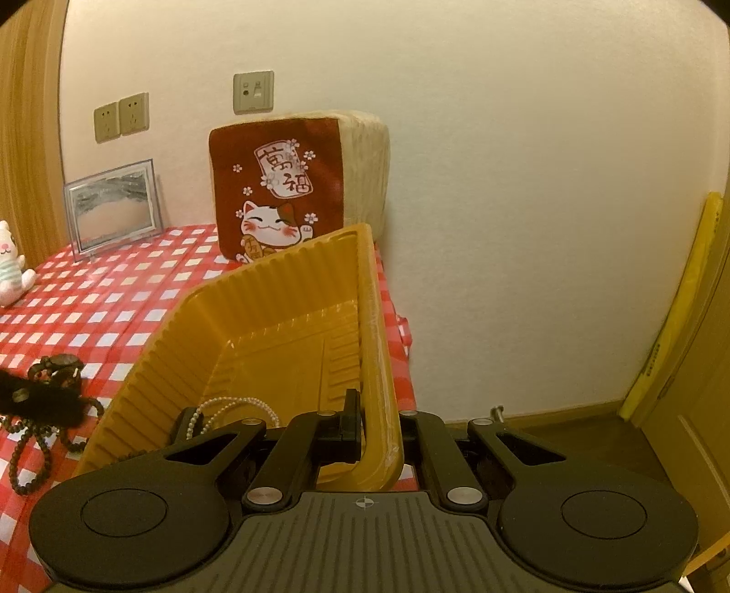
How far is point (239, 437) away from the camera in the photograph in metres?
0.079

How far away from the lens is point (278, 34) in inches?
18.93

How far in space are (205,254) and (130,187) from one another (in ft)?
0.855

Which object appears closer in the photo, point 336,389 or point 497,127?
point 336,389

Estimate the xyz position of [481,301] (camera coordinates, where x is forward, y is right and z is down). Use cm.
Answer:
(82.7, 29.6, -3.6)

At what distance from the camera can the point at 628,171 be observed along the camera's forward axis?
63.6 cm

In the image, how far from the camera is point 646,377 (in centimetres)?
98.5

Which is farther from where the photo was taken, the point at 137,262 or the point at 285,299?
the point at 137,262

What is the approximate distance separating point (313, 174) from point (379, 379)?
1.134 ft

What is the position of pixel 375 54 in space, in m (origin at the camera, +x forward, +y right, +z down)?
(0.519, 0.022, -0.503)

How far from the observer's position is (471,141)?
62.0cm

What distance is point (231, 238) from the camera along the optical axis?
48.9 cm

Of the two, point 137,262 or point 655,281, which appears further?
point 655,281

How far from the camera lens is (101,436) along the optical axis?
14.8 cm

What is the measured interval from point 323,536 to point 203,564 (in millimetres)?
20

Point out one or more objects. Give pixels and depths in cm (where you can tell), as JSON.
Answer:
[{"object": "orange plastic tray", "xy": [274, 292], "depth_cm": 32.2}, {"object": "small white cat toy", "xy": [12, 269]}, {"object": "white pearl necklace", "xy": [233, 404]}, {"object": "red lucky-cat cushion", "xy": [283, 192], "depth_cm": 42.5}]

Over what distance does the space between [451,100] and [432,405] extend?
0.837 meters

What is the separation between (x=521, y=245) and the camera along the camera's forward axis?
29.50 inches
